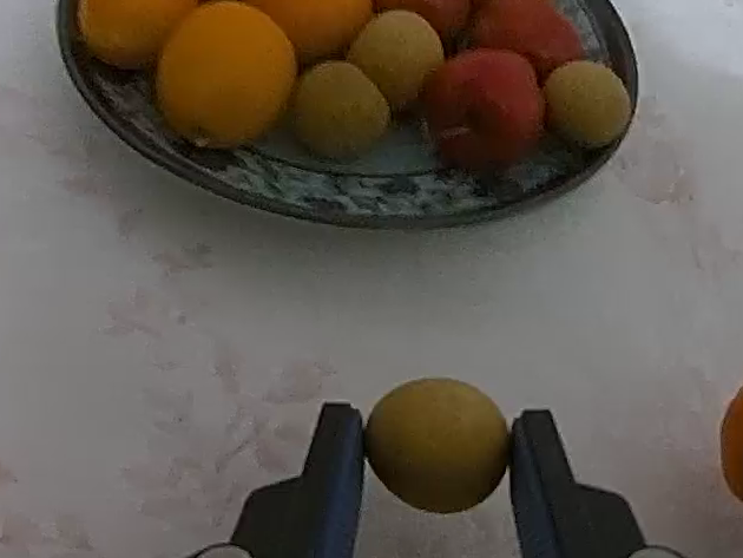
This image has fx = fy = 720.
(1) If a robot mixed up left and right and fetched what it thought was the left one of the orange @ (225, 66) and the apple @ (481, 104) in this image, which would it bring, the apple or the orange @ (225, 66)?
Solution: the apple
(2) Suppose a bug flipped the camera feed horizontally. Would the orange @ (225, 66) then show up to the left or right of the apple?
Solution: right
